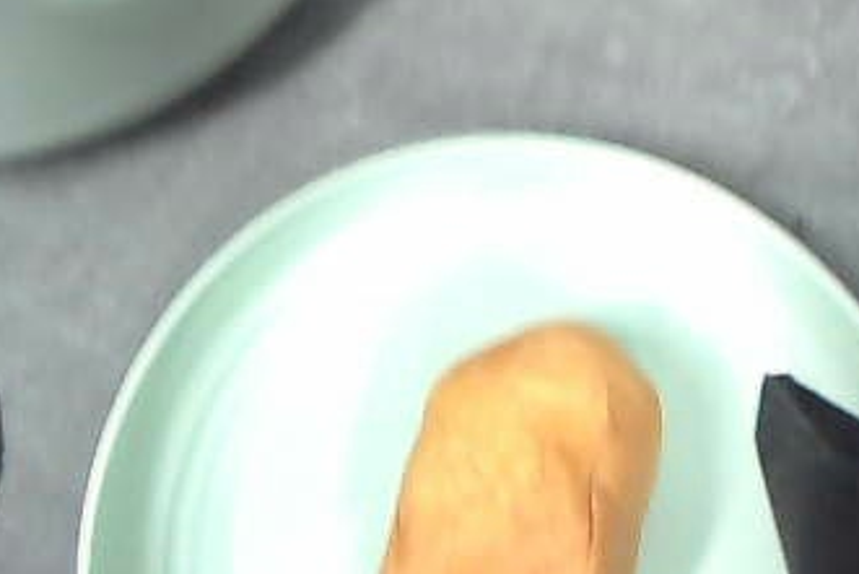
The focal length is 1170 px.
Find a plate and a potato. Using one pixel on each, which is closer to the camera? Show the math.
Plate: at (258, 440), depth ≈ 31.0 cm
Potato: at (533, 463), depth ≈ 24.1 cm
Depths: 24.1 < 31.0
Closer to the camera: potato
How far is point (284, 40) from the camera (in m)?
0.371
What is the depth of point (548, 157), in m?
0.308
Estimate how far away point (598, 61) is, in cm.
34.4
